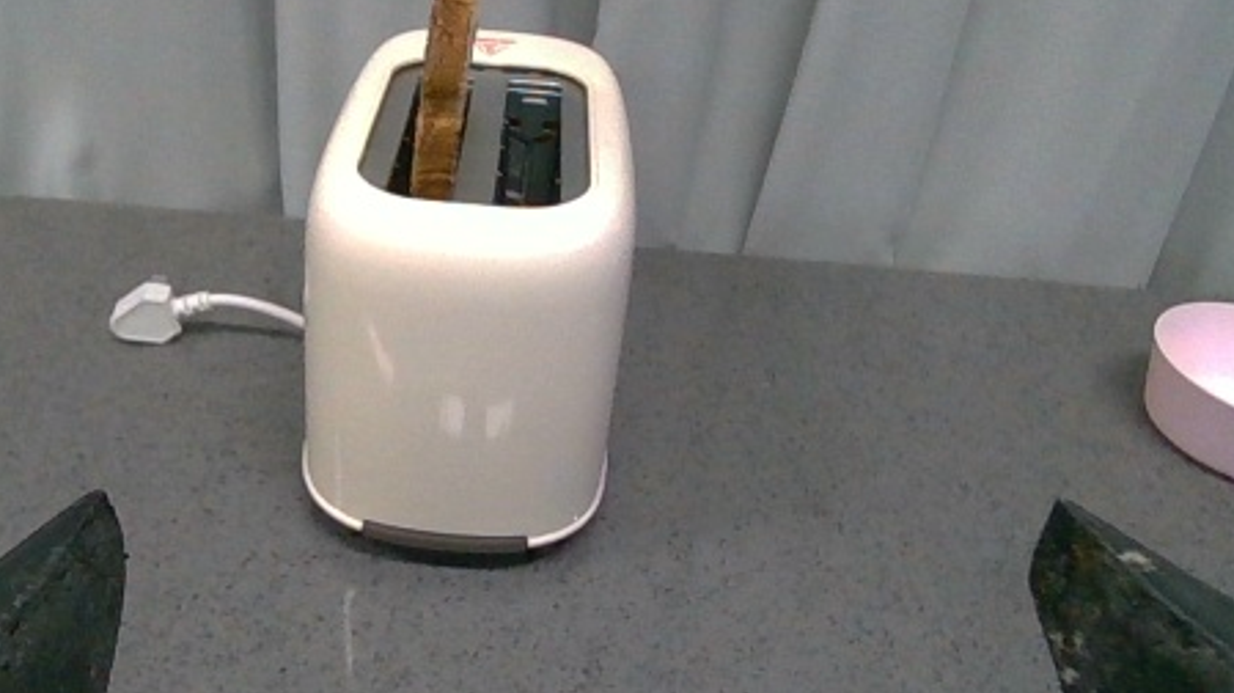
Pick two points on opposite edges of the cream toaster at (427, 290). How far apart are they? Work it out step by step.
True size ≈ 12.2 cm
Endpoints: (305, 289), (624, 293)
Size in the image = √((624 − 305)² + (293 − 289)²) = 319 px
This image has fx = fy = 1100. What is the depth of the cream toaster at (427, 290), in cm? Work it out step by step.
Depth = focal length × true size / size in the image = 1100 × 12.2 / 319 = 42.1 cm
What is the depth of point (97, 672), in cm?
9.3
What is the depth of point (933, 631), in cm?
46.3
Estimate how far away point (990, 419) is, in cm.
59.0
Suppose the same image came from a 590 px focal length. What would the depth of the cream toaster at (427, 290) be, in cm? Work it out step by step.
Depth = focal length × true size / size in the image = 590 × 12.2 / 319 = 22.6 cm
